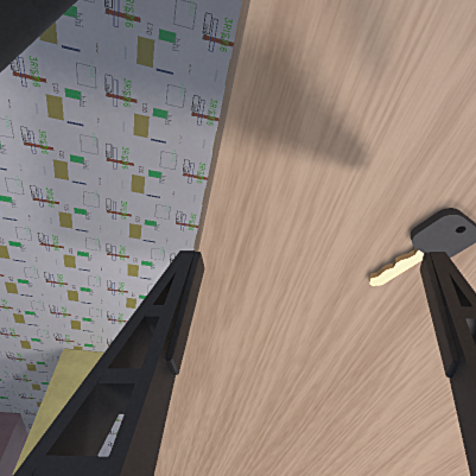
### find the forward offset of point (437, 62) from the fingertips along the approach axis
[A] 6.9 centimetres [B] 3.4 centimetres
[B] 3.4 centimetres

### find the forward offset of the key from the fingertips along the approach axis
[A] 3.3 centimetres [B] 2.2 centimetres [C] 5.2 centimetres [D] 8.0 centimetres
[A] 3.3 centimetres

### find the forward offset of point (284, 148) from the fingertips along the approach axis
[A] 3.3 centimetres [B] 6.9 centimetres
[A] 3.3 centimetres

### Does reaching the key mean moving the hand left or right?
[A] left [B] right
[B] right

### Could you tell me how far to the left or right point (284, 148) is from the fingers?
0.9 centimetres to the left.

